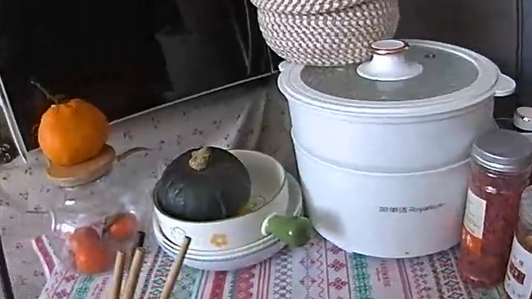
The span of the squash at (202,186) from edge to edge is 10.0cm.
Seen from the camera, the microwave lies at a depth of 58.2cm.
In camera coordinates, the squash at (202,186) has a depth of 49.1cm.
